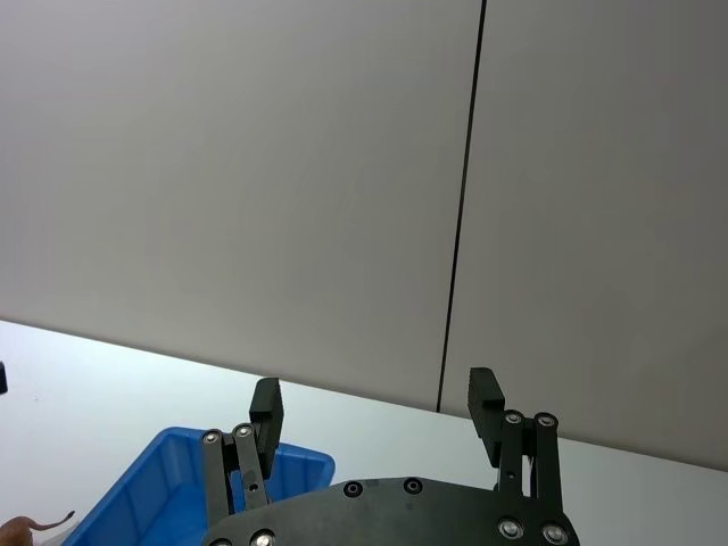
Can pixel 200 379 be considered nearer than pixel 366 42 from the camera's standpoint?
No

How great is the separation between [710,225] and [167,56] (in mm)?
590

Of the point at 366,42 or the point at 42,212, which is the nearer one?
the point at 366,42

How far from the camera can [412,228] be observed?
1.646 ft

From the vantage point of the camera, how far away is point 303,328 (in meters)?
0.59

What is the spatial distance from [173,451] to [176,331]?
255 millimetres

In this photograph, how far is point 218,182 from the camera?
0.55 m

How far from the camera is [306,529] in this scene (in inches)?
4.11

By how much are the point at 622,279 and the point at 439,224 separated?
0.636 ft

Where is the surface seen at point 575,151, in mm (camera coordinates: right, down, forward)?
(203, -117, 425)

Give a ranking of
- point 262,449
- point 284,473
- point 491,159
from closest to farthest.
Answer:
1. point 262,449
2. point 284,473
3. point 491,159

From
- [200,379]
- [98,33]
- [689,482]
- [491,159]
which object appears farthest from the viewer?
[200,379]

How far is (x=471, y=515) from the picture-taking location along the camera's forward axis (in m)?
0.10

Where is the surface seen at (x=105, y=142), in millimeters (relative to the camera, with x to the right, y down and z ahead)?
(-331, -170, 573)

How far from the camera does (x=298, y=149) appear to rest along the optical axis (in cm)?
50.5

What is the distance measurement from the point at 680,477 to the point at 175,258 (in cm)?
66.3

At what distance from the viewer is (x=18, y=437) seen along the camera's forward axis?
20.20 inches

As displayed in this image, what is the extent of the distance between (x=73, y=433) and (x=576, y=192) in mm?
618

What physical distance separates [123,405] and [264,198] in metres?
0.32

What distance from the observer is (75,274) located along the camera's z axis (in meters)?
0.68

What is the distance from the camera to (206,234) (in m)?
0.58

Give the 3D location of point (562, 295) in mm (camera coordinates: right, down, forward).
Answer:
(215, 23, 479)

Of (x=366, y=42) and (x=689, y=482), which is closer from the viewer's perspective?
(x=366, y=42)
